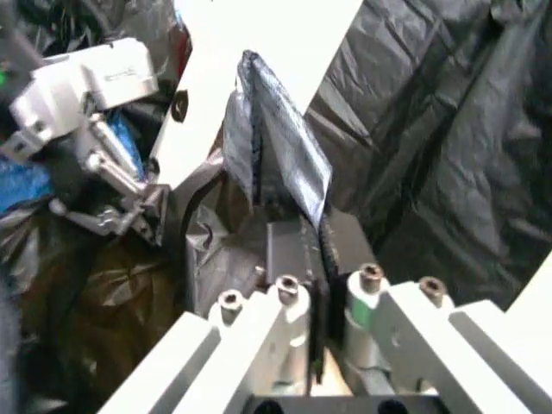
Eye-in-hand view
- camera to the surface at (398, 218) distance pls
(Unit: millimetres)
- 381 mm.
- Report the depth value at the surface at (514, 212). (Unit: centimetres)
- 30.0 cm.
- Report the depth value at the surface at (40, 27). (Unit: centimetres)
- 46.1 cm.
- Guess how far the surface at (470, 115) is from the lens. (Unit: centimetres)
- 33.2 cm.
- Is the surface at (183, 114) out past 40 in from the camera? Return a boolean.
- False
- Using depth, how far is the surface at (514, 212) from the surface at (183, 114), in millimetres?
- 649 mm.
